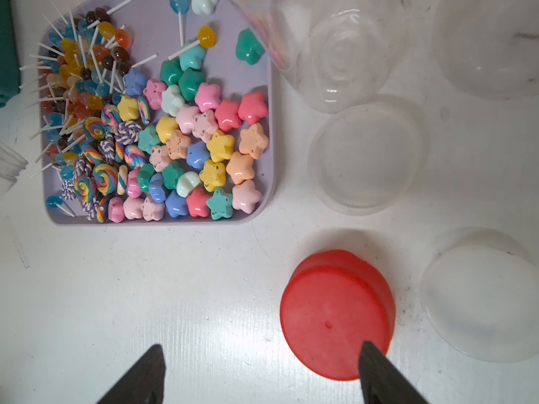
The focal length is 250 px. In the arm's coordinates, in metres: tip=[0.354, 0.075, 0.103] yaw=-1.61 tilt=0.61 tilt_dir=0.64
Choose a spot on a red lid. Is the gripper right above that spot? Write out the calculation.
Red lid: pixel (337, 309)
Going straight down, the gripper lands at: (299, 305)
Error right in the picture ~ 0.023 m
Error up in the picture ~ 0.001 m
Picture right, in the arm's axes = (cos(yaw), sin(yaw)) = (cos(-1.61), sin(-1.61)) = (-0.039, -0.999)
Picture up, in the arm's axes = (-sin(yaw), cos(yaw)) = (0.999, -0.039)
Move = error right * picture right + error up * picture up = 0.023 * (-0.039, -0.999) + 0.001 * (0.999, -0.039) = (0.000, -0.023) m
Target = tip + move = (0.354, 0.075) + (0.000, -0.023) = (0.354, 0.052) m
Length of the move = sqrt(0.000**2 + (-0.023)**2) = 0.023 m
Lined up (within 0.02 m)? 0.023 >= 0.02, so no
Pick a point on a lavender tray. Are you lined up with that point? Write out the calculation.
Lavender tray: pixel (149, 19)
Going straight down, the gripper lands at: (299, 305)
Error right in the picture ~ -0.153 m
Error up in the picture ~ 0.228 m
Picture right, in the arm's axes = (cos(yaw), sin(yaw)) = (cos(-1.61), sin(-1.61)) = (-0.039, -0.999)
Picture up, in the arm's axes = (-sin(yaw), cos(yaw)) = (0.999, -0.039)
Move = error right * picture right + error up * picture up = -0.153 * (-0.039, -0.999) + 0.228 * (0.999, -0.039) = (0.234, 0.144) m
Target = tip + move = (0.354, 0.075) + (0.234, 0.144) = (0.588, 0.219) m
Length of the move = sqrt(0.234**2 + 0.144**2) = 0.275 m
Lined up (within 0.02 m)? 0.275 >= 0.02, so no
